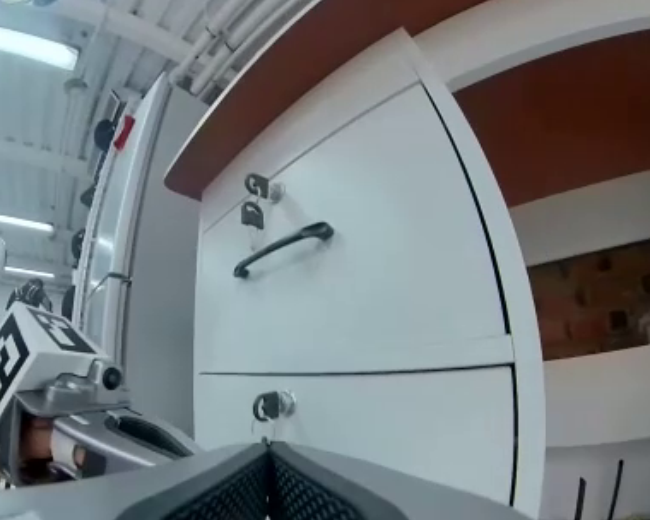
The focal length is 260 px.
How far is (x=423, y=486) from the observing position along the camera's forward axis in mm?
62

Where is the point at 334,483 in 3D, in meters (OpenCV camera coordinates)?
(0.006, 0.070, 0.064)

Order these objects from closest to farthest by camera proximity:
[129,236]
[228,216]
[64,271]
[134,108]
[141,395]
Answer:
[228,216] < [141,395] < [129,236] < [134,108] < [64,271]

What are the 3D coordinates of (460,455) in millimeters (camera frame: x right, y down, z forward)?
(75, 93, 104)

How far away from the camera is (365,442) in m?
0.134

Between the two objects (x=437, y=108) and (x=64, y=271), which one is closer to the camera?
(x=437, y=108)

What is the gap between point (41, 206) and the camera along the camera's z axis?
280.4 centimetres

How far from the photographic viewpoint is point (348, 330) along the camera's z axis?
167 millimetres

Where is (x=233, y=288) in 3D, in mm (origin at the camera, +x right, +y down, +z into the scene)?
(-96, 28, 261)

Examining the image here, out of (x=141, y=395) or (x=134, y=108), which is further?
(x=134, y=108)

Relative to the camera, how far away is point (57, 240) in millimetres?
3635

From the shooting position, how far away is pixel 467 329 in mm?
126

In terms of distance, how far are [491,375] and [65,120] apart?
373.7cm

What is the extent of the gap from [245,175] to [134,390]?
551 millimetres

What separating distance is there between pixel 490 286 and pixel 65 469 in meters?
0.267

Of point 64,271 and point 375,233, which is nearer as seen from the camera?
point 375,233

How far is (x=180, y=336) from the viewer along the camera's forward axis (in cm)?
60.0

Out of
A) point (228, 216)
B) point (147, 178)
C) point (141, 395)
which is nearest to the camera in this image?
point (228, 216)

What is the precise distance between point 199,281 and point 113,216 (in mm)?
561

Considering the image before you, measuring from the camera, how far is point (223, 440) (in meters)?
0.206

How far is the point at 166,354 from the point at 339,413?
592mm

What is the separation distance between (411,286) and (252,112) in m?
0.272

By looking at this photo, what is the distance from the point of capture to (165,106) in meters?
0.787
